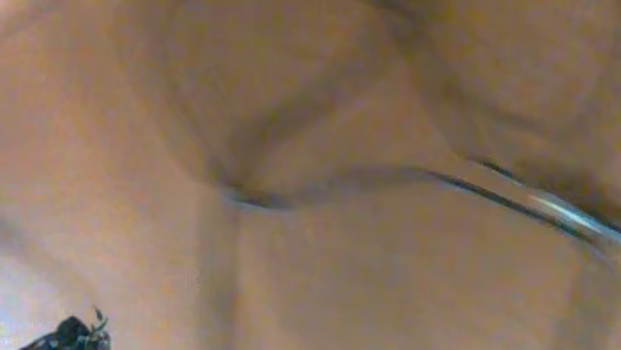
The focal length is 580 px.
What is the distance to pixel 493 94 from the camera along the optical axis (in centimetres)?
25.4

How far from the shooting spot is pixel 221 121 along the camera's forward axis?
0.29m

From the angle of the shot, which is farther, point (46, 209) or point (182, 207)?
point (46, 209)

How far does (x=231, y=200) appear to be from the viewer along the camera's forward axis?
289 millimetres

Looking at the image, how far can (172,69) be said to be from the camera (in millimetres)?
303

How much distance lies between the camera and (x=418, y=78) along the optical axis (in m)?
0.27

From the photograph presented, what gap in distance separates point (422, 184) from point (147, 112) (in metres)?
0.15

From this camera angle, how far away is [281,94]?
28.5 centimetres

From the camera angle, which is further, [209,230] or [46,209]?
[46,209]

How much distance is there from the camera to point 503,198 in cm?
25.0

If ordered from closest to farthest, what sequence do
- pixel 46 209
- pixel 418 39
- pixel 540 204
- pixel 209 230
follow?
pixel 540 204
pixel 418 39
pixel 209 230
pixel 46 209

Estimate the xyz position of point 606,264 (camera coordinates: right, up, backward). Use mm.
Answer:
(129, -39, -236)

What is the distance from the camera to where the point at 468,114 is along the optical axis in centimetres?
25.7

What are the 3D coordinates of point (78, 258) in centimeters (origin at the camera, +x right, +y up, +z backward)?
(-11.8, -4.3, -31.3)

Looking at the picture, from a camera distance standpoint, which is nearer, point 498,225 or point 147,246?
point 498,225

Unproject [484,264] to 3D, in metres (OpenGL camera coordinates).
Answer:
(0.078, -0.040, -0.251)

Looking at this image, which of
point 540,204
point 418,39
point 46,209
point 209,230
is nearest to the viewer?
point 540,204

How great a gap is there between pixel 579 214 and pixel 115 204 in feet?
0.74

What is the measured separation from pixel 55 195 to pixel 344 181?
15.6 cm

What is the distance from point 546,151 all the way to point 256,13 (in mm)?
156

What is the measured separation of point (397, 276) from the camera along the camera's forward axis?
0.862 feet

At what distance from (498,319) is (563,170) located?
0.07 m

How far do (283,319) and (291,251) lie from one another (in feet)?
0.10
